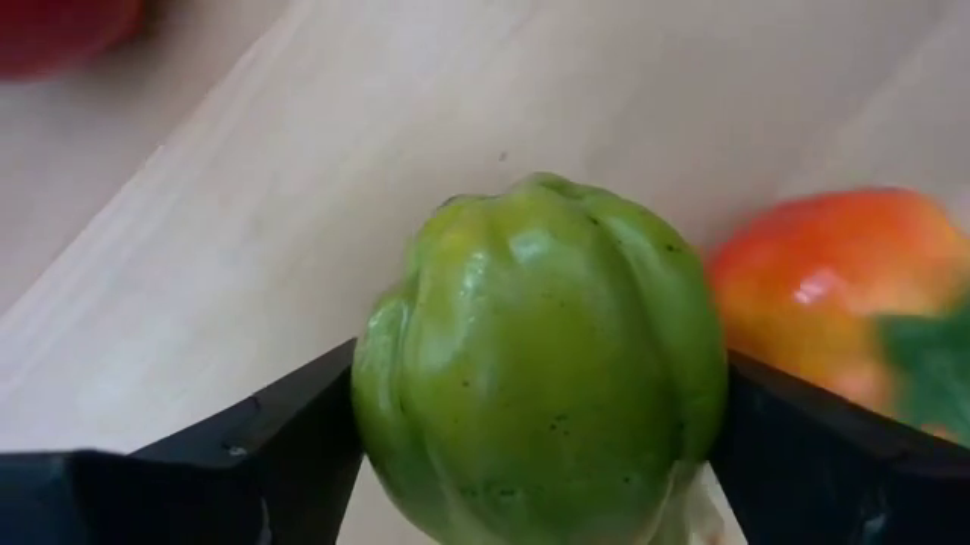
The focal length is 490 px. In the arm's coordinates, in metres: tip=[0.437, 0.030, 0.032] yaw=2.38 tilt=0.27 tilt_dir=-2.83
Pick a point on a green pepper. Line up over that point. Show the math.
Green pepper: at (540, 364)
Going straight down, the gripper lands at: (534, 363)
Offset right in the picture ≈ -0.007 m
Offset up in the picture ≈ 0.010 m
Picture right, in the arm's axes = (cos(yaw), sin(yaw)) = (cos(2.38), sin(2.38)) = (-0.724, 0.690)
Picture up, in the arm's axes = (-sin(yaw), cos(yaw)) = (-0.690, -0.724)
Move = offset right · picture right + offset up · picture up = -0.007 · (-0.724, 0.690) + 0.010 · (-0.690, -0.724) = (-0.002, -0.012) m
Goal = tip + move = (0.437, 0.030) + (-0.002, -0.012) = (0.435, 0.018) m
Length of the move = √((-0.002)² + (-0.012)²) = 0.012 m
Lined up before moving (within 0.02 m)? 0.012 < 0.02, so yes
